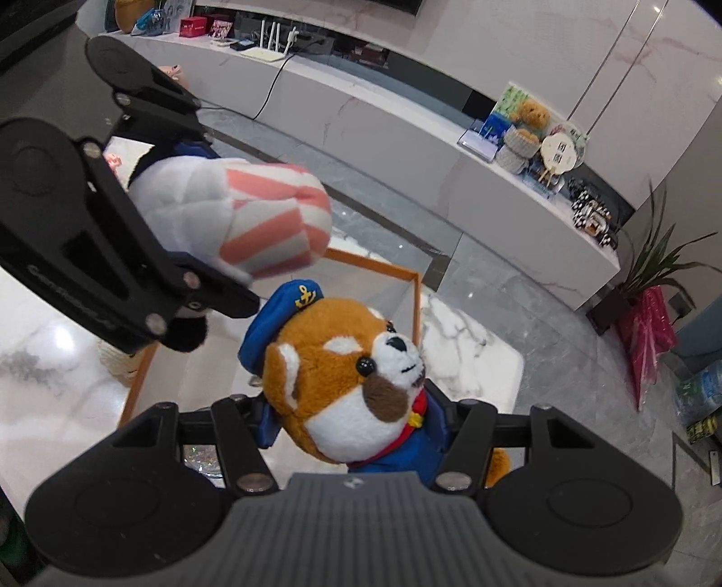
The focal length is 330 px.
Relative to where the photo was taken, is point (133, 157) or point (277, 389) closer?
point (277, 389)

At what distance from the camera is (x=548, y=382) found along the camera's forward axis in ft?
3.34

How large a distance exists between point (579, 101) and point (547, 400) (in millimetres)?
1138

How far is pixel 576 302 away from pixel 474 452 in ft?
5.00

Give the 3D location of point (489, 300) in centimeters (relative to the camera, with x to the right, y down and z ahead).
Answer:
(48.3, -0.8, 114.7)

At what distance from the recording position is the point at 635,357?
1154 millimetres

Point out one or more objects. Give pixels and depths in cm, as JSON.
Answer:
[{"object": "marble counter", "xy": [465, 356], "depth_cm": 43.5}, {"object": "sailor red-panda plush", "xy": [347, 375], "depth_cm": 9.5}, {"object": "orange-rimmed box", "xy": [408, 289], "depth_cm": 34.2}]

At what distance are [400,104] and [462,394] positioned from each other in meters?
1.20

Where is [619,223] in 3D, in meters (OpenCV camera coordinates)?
(1.175, -0.347, 1.126)

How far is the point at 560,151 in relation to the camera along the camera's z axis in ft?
3.40

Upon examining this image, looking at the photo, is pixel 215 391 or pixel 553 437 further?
pixel 215 391

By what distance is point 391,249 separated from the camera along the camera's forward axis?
44.86 inches

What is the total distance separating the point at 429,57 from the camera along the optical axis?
1.09m

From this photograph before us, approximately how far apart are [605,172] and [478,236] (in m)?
0.66

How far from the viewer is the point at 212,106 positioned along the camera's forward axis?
1.41 meters

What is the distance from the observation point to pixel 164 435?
6.8 cm

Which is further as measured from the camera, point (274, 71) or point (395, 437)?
point (274, 71)

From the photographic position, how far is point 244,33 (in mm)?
1282
